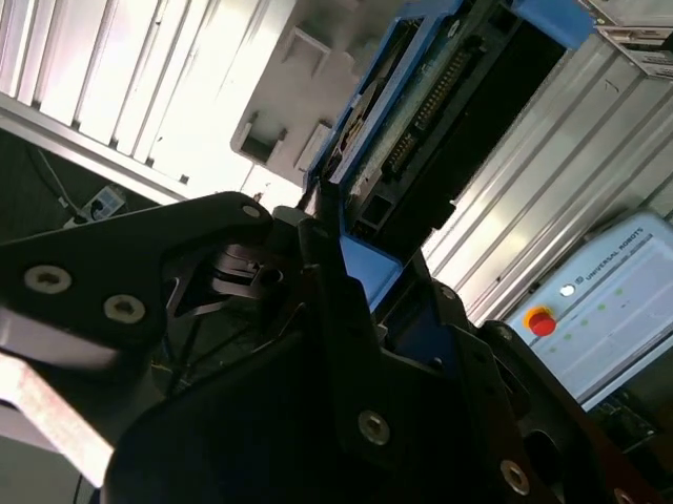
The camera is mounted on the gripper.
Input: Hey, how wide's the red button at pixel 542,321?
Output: I'd estimate 3.6cm.
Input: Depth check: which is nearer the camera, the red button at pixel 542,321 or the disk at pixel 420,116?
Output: The disk is closer to the camera.
